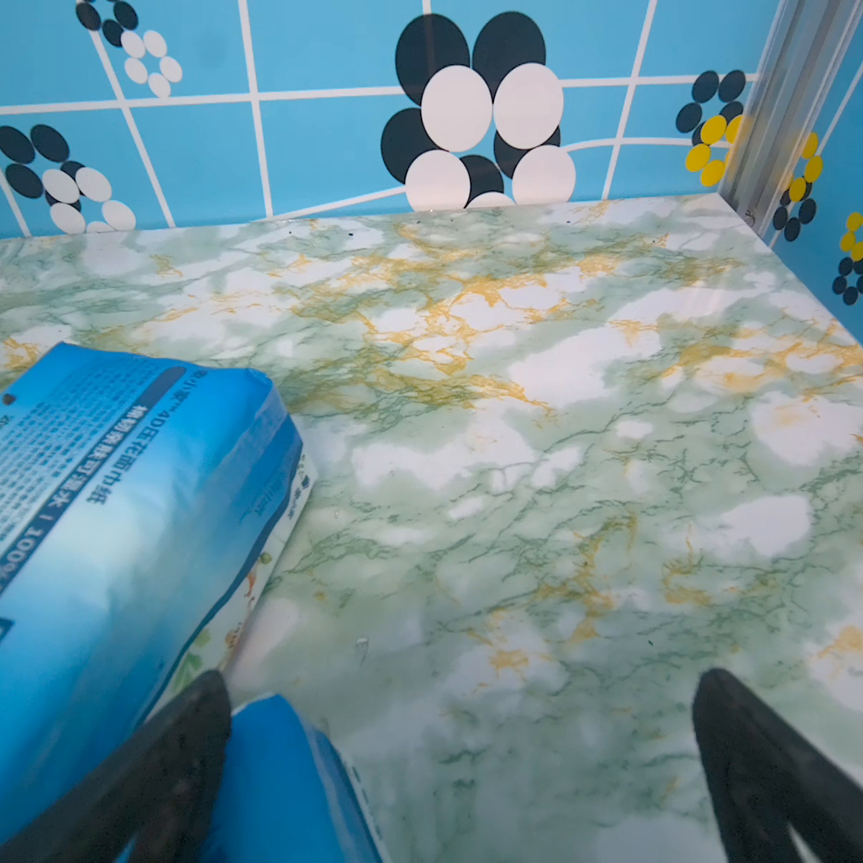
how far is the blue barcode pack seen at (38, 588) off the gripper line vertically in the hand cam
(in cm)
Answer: 0.3 centimeters up
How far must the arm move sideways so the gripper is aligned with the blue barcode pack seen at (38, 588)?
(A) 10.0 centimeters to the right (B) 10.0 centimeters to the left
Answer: (B) 10.0 centimeters to the left
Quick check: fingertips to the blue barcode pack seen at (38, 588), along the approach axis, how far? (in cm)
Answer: 2.3 centimeters
